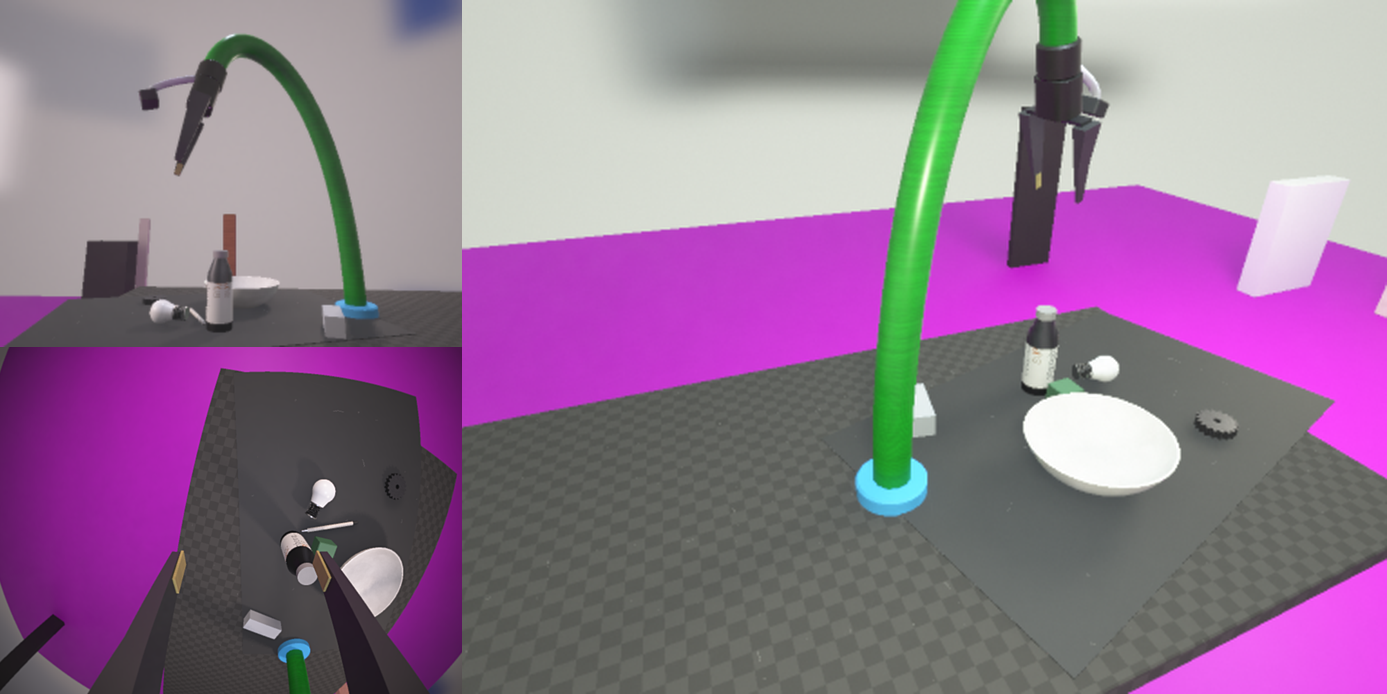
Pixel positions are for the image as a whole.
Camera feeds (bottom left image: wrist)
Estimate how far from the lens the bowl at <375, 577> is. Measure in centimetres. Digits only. 40.4
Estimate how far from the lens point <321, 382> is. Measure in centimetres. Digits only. 32.4
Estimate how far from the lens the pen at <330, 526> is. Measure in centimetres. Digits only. 38.8
